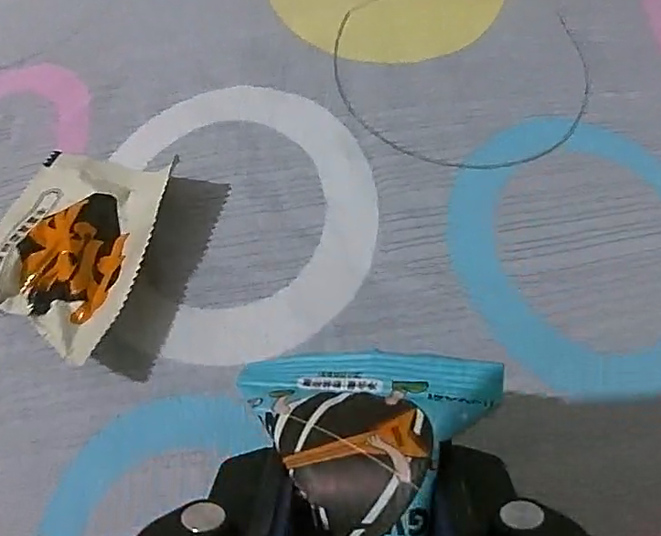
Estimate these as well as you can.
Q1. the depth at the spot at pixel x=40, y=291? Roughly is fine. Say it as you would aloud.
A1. Sixteen centimetres

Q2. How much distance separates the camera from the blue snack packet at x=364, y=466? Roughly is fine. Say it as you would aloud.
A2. Nine centimetres

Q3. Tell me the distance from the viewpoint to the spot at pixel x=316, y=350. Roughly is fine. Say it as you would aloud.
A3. Sixteen centimetres

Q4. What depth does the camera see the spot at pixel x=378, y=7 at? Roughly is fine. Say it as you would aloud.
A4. Twenty-three centimetres

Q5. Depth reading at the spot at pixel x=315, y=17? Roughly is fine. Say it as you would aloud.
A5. Twenty-three centimetres

